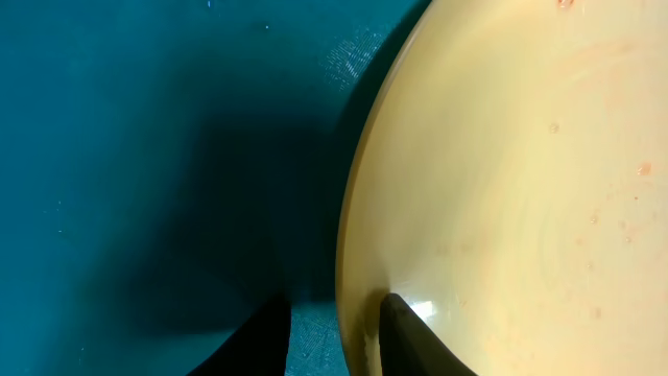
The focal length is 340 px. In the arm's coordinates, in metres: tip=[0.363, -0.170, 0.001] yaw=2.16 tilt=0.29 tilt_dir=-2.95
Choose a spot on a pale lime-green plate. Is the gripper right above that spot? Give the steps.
Pale lime-green plate: at (501, 188)
Spot straight below the gripper: (332, 308)
Gap right in the image: about 0.049 m
Gap up in the image: about 0.034 m
Image right, in the arm's axes = (cos(yaw), sin(yaw)) = (cos(2.16), sin(2.16)) = (-0.556, 0.831)
Image up, in the arm's axes = (-sin(yaw), cos(yaw)) = (-0.831, -0.556)
Move = gap right * image right + gap up * image up = 0.049 * (-0.556, 0.831) + 0.034 * (-0.831, -0.556) = (-0.055, 0.022) m
Target = tip + move = (0.363, -0.170) + (-0.055, 0.022) = (0.308, -0.148) m
Length of the move = sqrt((-0.055)^2 + 0.022^2) = 0.059 m
Lined up (within 0.02 m)? 0.059 >= 0.02, so no
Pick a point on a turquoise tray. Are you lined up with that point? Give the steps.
Turquoise tray: at (125, 124)
Spot straight below the gripper: (332, 308)
Gap right in the image: about -0.052 m
Gap up in the image: about 0.050 m
Image right, in the arm's axes = (cos(yaw), sin(yaw)) = (cos(2.16), sin(2.16)) = (-0.556, 0.831)
Image up, in the arm's axes = (-sin(yaw), cos(yaw)) = (-0.831, -0.556)
Move = gap right * image right + gap up * image up = -0.052 * (-0.556, 0.831) + 0.050 * (-0.831, -0.556) = (-0.013, -0.071) m
Target = tip + move = (0.363, -0.170) + (-0.013, -0.071) = (0.350, -0.241) m
Length of the move = sqrt((-0.013)^2 + (-0.071)^2) = 0.072 m
Lined up (within 0.02 m)? 0.072 >= 0.02, so no
